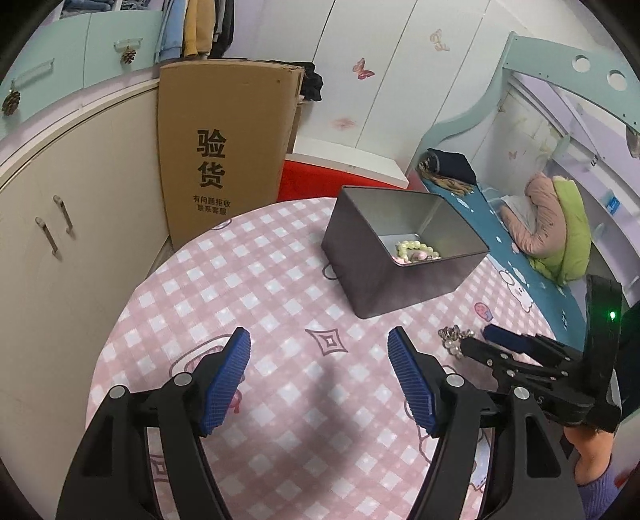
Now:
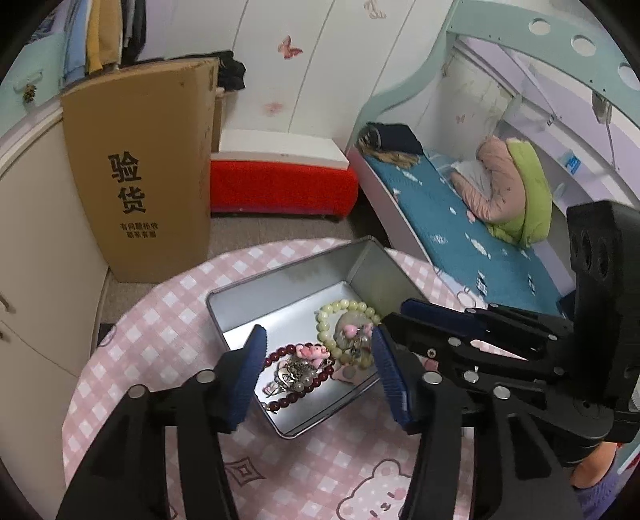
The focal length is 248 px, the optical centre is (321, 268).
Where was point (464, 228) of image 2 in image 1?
[508, 256]
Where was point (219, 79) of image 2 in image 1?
[302, 87]
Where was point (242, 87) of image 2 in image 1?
[319, 99]
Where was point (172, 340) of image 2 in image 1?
[284, 236]
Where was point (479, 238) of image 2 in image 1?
[520, 268]
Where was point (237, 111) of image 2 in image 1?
[310, 121]
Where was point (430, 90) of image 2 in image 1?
[487, 124]
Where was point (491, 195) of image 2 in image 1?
[535, 230]
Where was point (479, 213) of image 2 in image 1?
[523, 246]
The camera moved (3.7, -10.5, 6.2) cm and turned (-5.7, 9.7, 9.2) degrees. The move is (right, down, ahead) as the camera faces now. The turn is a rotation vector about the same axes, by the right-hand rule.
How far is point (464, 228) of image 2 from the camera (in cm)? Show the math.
Match in image 1: (508, 256)
Lens distortion: too large to triangulate
Depth ≈ 105.3 cm
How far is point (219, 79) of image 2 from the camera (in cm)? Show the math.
Match in image 1: (302, 87)
Lens distortion: too large to triangulate
Depth ≈ 72.2 cm
